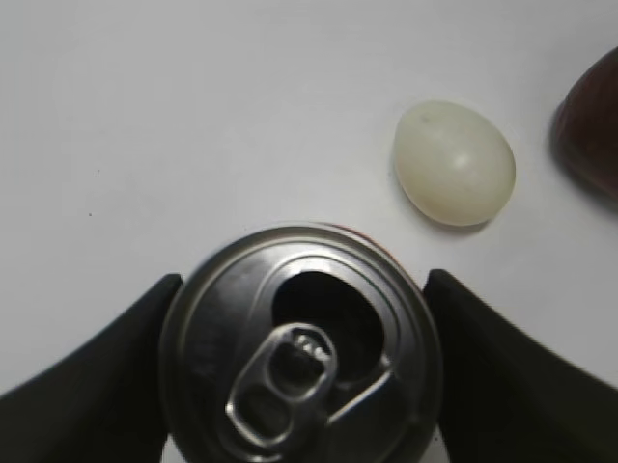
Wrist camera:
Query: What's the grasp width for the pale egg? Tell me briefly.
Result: Just about 5 cm.
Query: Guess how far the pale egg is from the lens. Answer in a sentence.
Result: It's 17 cm away.
